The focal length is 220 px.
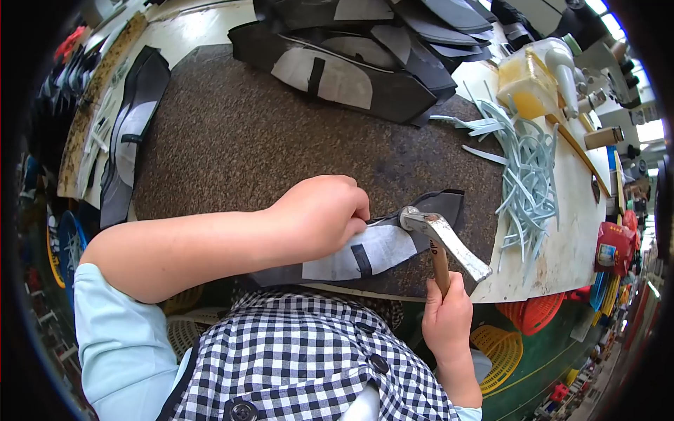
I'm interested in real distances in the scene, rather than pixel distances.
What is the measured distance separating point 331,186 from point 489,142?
1.027ft

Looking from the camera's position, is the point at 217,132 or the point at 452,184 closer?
the point at 217,132

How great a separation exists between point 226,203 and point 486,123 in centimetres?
43.6

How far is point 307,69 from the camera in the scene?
0.226 m

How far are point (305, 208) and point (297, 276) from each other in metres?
0.133

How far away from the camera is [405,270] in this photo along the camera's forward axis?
28.8 cm

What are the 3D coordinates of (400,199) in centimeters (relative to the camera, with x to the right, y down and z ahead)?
(7.7, -1.4, 28.7)

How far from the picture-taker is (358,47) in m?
0.223

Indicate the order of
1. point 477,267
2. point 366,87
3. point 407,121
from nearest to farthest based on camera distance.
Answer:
1. point 477,267
2. point 366,87
3. point 407,121

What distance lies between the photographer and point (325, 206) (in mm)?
173

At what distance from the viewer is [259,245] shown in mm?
152

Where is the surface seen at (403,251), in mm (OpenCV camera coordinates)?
(79, 55, 278)

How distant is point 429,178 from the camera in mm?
291

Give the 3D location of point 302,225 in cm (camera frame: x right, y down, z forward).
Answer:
(-3.2, 1.2, 16.5)

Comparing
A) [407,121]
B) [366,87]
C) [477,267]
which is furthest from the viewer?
[407,121]

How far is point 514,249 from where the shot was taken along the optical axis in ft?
1.111

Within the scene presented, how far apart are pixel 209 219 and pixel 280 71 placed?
0.231 metres

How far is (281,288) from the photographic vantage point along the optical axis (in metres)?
0.297

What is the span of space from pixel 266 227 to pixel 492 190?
354mm

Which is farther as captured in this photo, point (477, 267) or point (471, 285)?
point (471, 285)

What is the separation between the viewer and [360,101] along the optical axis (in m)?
0.266

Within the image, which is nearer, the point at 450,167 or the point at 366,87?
the point at 366,87

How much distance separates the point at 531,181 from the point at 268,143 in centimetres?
46.4
